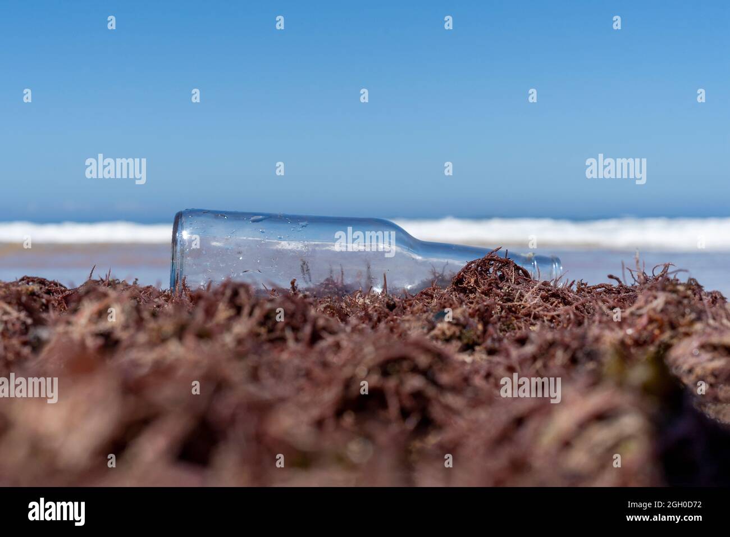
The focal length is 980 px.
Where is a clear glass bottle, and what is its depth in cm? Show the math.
Position in the image: (319, 253)
Endpoints: (173, 244), (561, 267)
Size in pixels = √((561 − 173)² + (267 − 244)²) = 389 px
Actual size ≈ 29.5 cm
Distance from the camera = focal length × actual size ÷ size in pixels = 980 × 29.5 ÷ 389 = 74.3 cm
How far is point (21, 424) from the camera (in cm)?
39.8
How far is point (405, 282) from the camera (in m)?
0.73
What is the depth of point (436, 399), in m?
0.43
